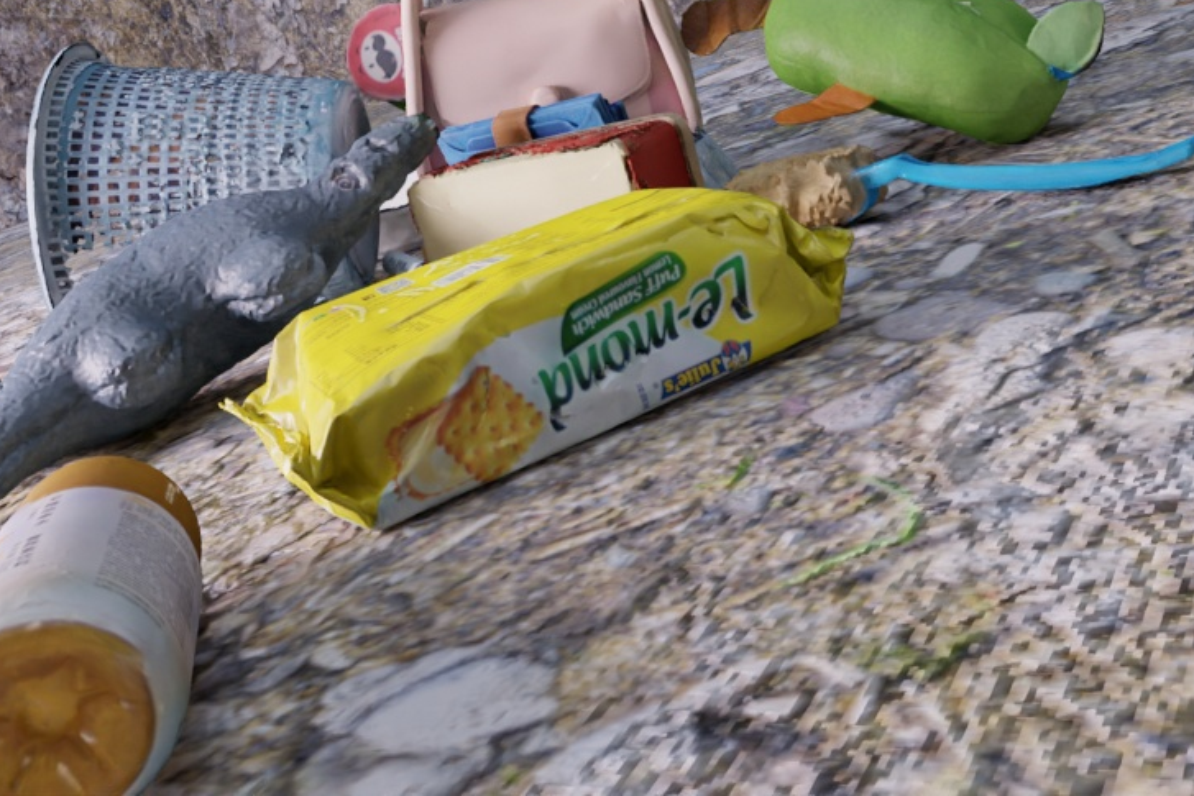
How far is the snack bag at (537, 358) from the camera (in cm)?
64.5
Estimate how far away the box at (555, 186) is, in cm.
84.9
